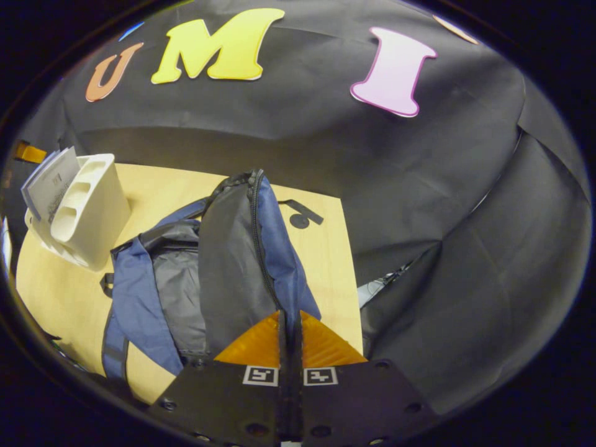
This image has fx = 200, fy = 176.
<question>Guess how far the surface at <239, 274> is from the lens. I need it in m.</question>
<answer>0.152 m</answer>
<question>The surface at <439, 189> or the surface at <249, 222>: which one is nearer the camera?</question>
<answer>the surface at <249, 222></answer>
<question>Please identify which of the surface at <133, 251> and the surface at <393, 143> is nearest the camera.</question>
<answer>the surface at <133, 251></answer>
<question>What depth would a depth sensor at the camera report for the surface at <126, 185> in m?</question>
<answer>0.498 m</answer>
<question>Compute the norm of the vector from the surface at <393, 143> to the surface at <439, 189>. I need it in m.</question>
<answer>0.224 m</answer>
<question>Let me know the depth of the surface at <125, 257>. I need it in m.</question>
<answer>0.305 m</answer>
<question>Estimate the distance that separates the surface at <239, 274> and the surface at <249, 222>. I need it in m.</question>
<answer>0.047 m</answer>
